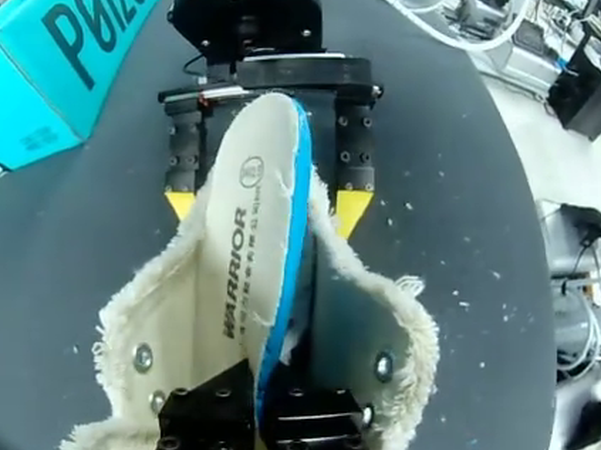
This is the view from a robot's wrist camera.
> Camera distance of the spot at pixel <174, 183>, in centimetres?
~16.6 cm
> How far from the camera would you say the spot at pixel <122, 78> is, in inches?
~10.5 in
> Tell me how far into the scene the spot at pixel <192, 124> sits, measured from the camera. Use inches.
~6.5 in
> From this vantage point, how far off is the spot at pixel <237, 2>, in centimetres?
~10.4 cm
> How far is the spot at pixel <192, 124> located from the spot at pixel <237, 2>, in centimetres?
~8.3 cm
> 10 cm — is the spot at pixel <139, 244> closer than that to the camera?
No
